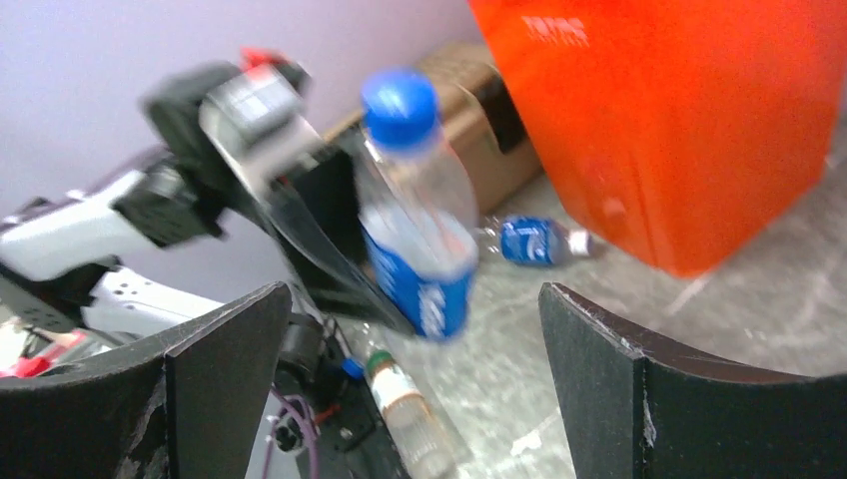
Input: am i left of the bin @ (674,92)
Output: yes
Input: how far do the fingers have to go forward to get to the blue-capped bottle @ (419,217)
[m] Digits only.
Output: 0.056
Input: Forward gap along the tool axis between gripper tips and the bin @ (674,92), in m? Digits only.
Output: 0.217
